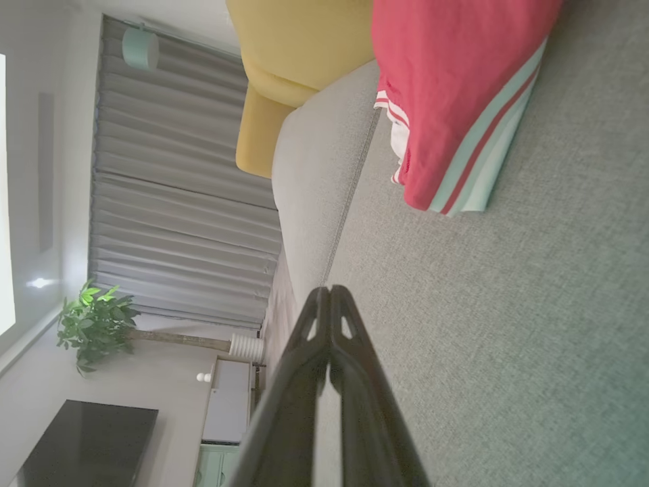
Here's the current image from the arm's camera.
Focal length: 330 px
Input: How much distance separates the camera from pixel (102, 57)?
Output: approx. 3.15 meters
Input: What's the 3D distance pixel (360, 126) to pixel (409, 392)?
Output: approx. 0.48 meters
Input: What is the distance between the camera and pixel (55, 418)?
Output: approx. 2.34 meters
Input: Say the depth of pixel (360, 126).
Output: approx. 0.58 meters
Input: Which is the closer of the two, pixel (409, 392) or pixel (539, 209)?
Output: pixel (539, 209)
